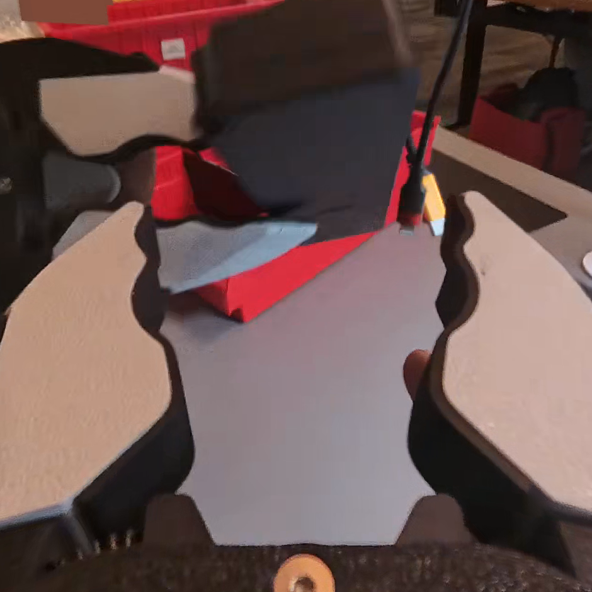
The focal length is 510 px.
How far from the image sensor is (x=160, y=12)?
988 mm

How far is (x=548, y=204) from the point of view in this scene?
0.557m

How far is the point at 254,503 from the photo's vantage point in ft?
1.051

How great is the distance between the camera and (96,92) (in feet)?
0.533

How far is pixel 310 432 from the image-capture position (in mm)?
354

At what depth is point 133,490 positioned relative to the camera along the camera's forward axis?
0.235 ft

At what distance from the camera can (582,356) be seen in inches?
3.19

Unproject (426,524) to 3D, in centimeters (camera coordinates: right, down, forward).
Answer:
(1.5, 2.5, 6.2)

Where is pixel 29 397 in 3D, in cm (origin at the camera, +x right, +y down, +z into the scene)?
(-3.8, 1.4, 7.7)

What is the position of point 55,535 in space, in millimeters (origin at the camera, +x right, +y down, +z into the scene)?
(-28, 27, 63)

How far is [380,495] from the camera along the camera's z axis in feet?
1.041

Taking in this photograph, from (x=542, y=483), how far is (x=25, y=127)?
0.583ft

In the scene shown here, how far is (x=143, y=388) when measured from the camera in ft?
0.255
